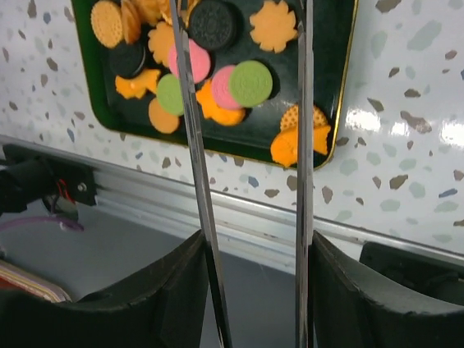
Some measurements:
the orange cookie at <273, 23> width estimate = 3.9 centimetres
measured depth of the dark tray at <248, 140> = 36.6 centimetres
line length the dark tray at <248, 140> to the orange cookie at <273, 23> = 12.4 centimetres
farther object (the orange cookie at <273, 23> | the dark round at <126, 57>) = The dark round
